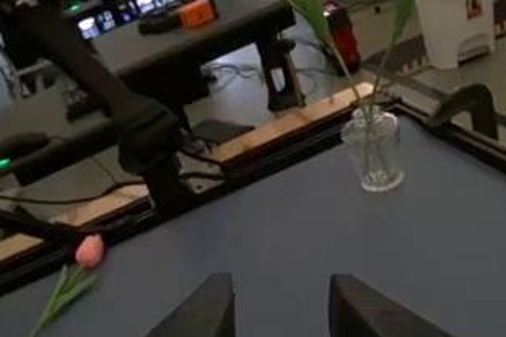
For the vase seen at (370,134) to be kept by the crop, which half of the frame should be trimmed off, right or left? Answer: Left.
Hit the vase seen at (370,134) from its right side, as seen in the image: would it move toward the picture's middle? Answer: Yes.
